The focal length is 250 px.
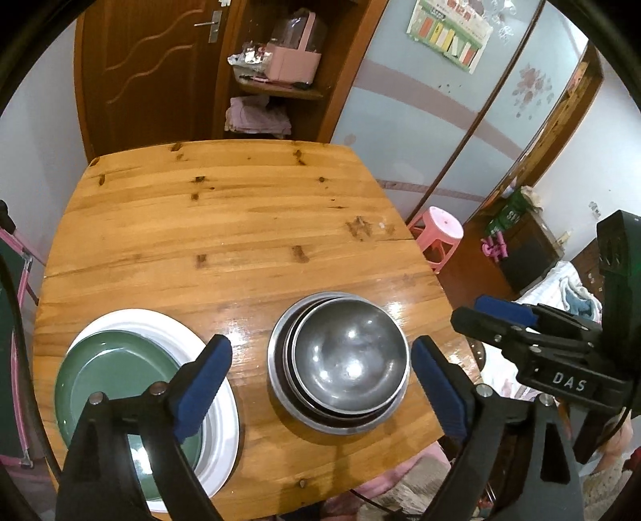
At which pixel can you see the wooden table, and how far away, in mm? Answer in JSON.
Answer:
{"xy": [240, 225], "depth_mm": 352}

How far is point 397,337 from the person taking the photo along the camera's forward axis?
0.228m

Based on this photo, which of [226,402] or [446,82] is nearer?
[226,402]

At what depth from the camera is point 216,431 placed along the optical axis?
7.33 inches

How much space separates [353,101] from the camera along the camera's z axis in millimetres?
720

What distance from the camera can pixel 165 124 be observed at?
3.338 ft

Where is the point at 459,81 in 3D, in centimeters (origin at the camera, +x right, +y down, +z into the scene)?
(59.9, -80.9, 68.0)

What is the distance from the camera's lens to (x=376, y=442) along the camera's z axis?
23.4cm

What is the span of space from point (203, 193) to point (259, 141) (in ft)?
0.729

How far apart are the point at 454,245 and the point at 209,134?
157.7 centimetres

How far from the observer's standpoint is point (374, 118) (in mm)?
805

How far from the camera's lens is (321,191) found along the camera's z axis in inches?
17.75

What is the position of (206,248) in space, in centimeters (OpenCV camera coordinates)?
(-15.3, -3.2, 31.3)

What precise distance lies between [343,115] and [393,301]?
73.6cm

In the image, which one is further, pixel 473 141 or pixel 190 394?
pixel 473 141

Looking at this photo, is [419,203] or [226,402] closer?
[226,402]

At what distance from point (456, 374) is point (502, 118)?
5.117ft

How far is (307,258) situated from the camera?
354 mm
